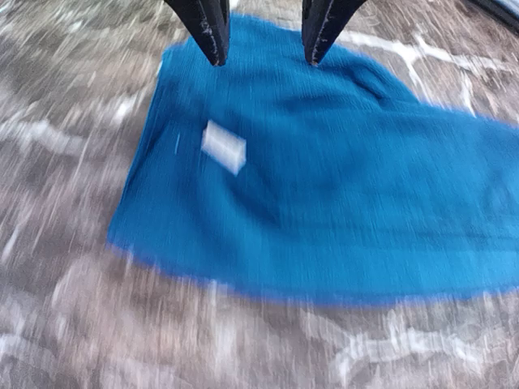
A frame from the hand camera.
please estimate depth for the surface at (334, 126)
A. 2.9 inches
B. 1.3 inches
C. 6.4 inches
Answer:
C
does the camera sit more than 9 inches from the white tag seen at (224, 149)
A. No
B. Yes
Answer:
A
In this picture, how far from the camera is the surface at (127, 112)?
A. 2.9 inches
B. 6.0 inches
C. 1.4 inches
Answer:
B
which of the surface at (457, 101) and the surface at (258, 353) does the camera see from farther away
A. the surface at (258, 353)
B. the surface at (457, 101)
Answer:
B
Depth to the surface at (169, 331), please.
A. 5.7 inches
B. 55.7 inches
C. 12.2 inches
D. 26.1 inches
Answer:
A
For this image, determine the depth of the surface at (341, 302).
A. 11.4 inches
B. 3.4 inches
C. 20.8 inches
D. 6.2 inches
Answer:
D
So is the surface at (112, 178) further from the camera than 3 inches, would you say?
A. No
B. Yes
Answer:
B
